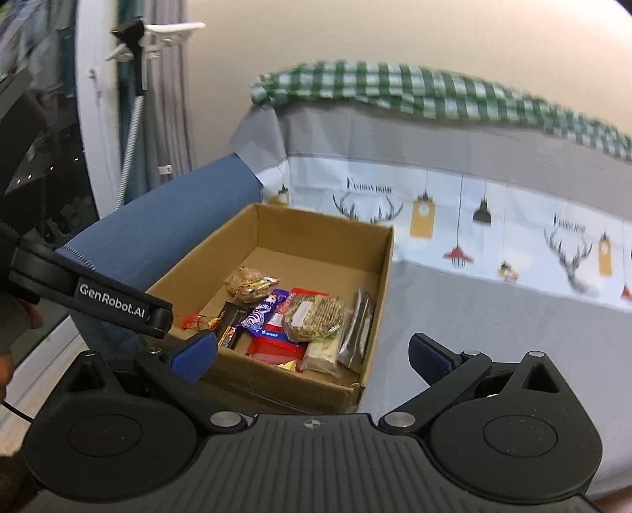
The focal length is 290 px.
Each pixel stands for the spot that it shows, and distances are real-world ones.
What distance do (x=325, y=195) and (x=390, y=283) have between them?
31.0cm

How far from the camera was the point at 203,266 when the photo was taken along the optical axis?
0.418 meters

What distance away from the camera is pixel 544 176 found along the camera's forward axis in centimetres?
56.7

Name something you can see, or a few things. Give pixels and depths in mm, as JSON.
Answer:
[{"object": "purple bar", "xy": [262, 313], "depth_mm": 395}]

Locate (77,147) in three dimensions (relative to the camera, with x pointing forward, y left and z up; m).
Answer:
(0.787, 0.895, 0.441)

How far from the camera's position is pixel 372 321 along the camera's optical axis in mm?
400

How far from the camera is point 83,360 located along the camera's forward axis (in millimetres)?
71

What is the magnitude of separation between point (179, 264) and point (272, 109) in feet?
1.713

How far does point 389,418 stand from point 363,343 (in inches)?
12.22

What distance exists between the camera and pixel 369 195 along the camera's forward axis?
721 millimetres

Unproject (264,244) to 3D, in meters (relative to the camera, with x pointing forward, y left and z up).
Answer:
(0.574, 0.096, 0.038)

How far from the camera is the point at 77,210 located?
0.927 meters

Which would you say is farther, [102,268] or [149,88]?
[149,88]

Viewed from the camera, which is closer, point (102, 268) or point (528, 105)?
point (102, 268)

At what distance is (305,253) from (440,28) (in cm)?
76.2

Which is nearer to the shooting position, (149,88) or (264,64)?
(149,88)

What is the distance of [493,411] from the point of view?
0.173 feet

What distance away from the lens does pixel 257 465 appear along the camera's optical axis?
1.69 inches
